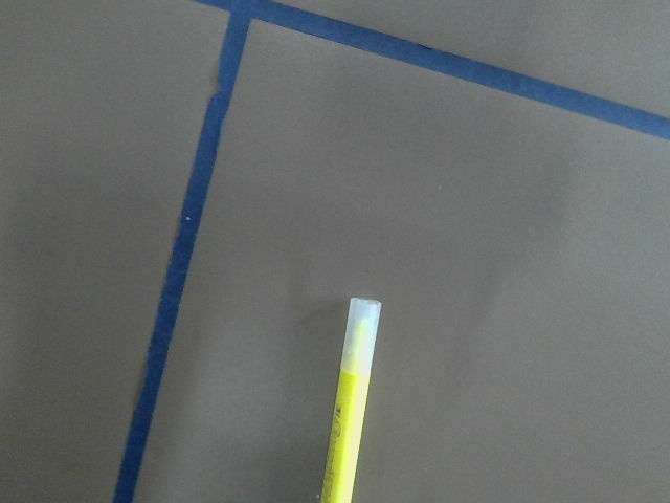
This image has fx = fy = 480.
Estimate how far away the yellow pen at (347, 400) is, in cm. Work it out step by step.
Physical span ≈ 1.4 cm
Edge pixels: (336, 399), (364, 403)
Span in the image = sqrt((364 - 336)^2 + (403 - 399)^2) = 28 px
Distance = focal length * physical span / span in the image = 480 * 1.4 / 28 = 24.0 cm
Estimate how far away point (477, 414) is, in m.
0.257
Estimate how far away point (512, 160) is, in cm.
24.3
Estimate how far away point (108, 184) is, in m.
0.236
